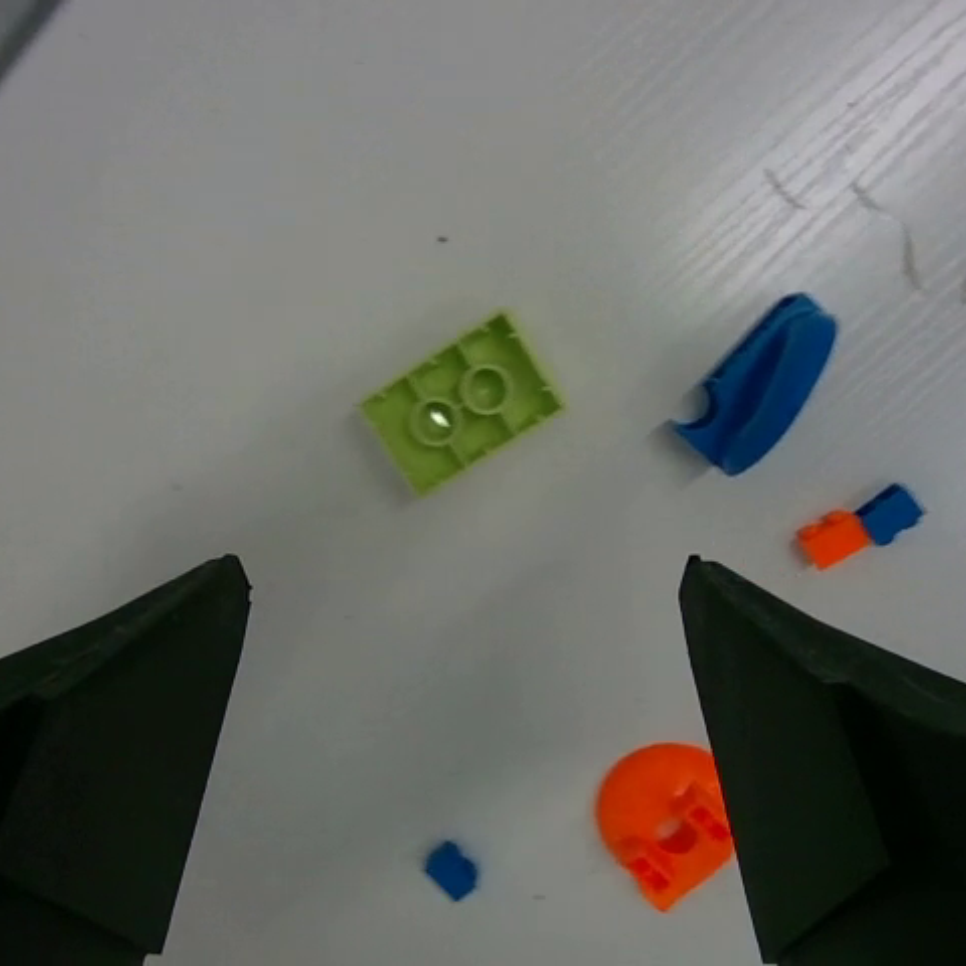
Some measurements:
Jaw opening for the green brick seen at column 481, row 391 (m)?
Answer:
I'd estimate 0.029 m.
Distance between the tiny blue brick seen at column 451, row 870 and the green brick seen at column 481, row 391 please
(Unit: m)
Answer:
About 0.153 m apart.
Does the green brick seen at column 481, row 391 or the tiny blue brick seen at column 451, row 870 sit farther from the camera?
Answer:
the tiny blue brick
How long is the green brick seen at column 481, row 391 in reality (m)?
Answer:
Around 0.046 m long.
